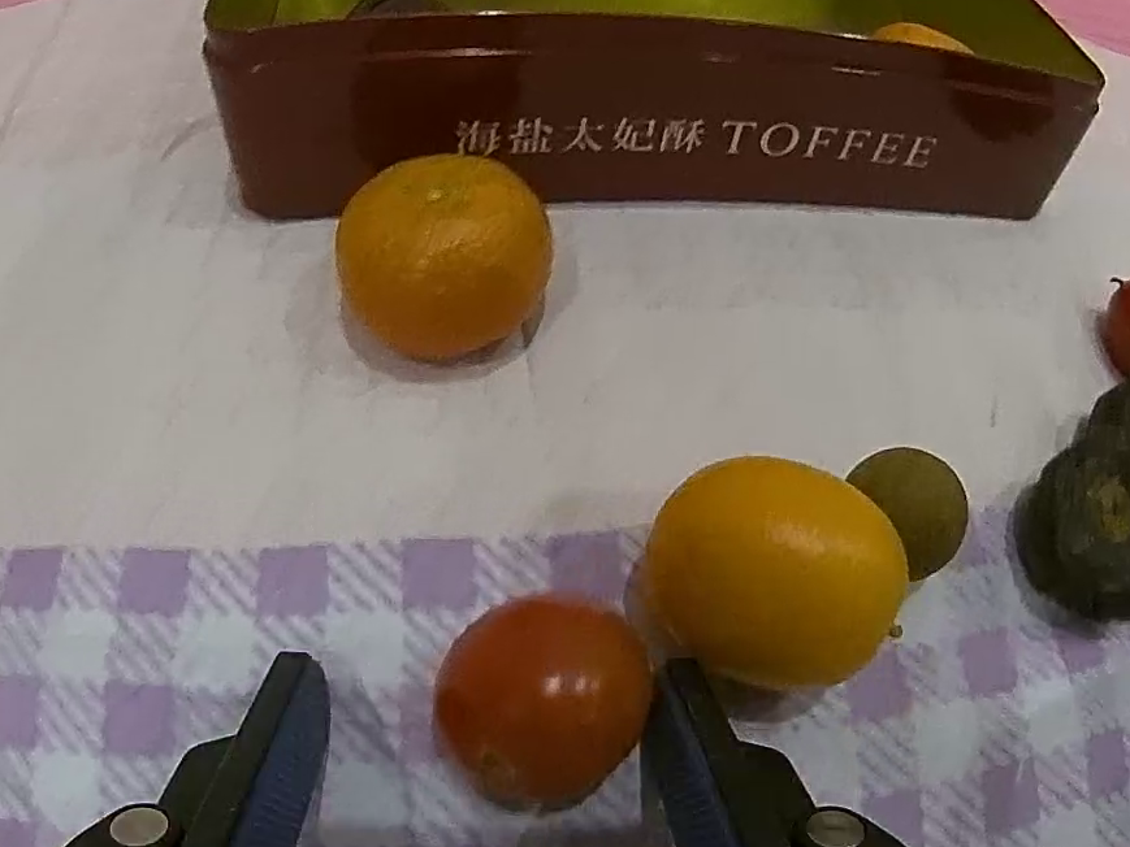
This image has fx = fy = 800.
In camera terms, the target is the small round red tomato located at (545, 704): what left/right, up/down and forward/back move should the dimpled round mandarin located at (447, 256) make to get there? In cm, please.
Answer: Right: 1.4cm, down: 6.6cm, back: 3.7cm
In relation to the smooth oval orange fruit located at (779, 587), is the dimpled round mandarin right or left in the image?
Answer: Left
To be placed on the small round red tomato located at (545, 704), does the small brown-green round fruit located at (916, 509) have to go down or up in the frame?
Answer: Down
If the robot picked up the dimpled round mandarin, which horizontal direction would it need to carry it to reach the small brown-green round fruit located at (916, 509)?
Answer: Right
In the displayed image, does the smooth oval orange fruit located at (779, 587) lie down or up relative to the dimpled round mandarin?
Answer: Down
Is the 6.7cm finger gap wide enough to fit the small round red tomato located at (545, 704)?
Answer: Yes
